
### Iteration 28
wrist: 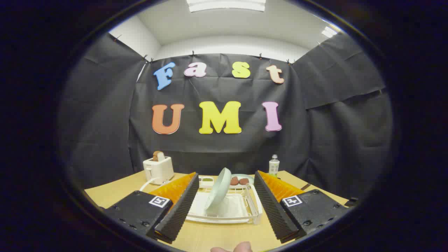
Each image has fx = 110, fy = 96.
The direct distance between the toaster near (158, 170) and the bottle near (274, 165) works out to 0.624 m.
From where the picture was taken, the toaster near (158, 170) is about 0.480 m away.

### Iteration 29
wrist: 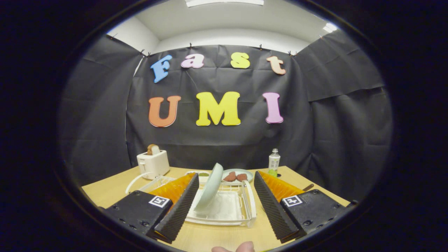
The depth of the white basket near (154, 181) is 0.345 m.
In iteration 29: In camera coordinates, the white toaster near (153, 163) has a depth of 0.465 m.
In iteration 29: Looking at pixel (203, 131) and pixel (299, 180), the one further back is pixel (203, 131).
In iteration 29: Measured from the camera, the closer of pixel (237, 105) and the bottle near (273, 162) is the bottle near (273, 162).
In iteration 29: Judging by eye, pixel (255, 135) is 0.873 m from the camera.
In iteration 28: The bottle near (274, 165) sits 0.547 m from the camera.
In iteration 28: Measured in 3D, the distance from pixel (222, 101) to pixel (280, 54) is 1.279 m.
